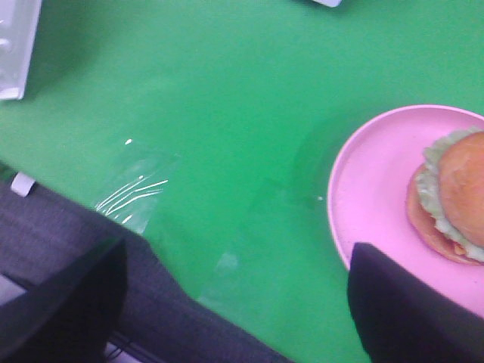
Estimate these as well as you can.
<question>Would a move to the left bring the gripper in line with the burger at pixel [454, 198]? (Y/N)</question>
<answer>N</answer>
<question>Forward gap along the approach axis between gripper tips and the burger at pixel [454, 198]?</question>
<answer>approximately 139 mm</answer>
